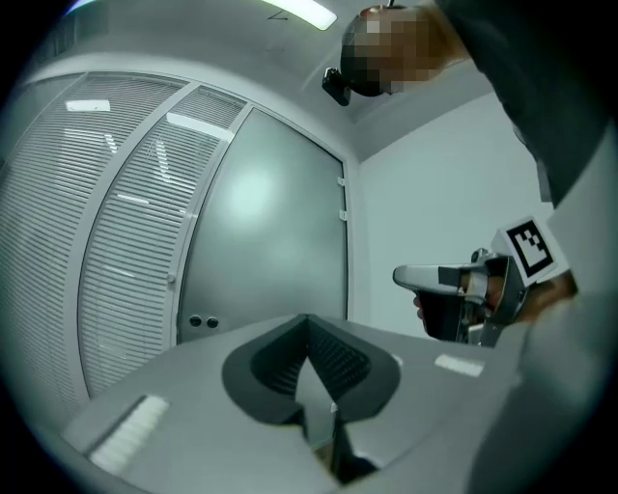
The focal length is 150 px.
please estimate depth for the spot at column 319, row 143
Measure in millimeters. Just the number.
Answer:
1088
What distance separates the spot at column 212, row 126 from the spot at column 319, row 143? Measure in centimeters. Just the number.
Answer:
82.4
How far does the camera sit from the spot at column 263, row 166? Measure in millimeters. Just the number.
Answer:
741
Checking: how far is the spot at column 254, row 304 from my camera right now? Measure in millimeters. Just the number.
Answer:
569
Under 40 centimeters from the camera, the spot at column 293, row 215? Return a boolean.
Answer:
False
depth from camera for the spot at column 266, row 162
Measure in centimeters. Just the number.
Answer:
75.8
